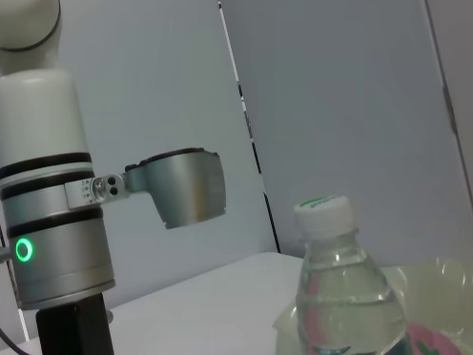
Query: Is the cap @ (322, 217) narrow enough to fit in the gripper, which opens to 1.2 centimetres?
A. Yes B. No
Result: B
Query: From the bottle @ (350, 314), is the cap @ (322, 217) down or up in the frame?
A. up B. down
Result: A
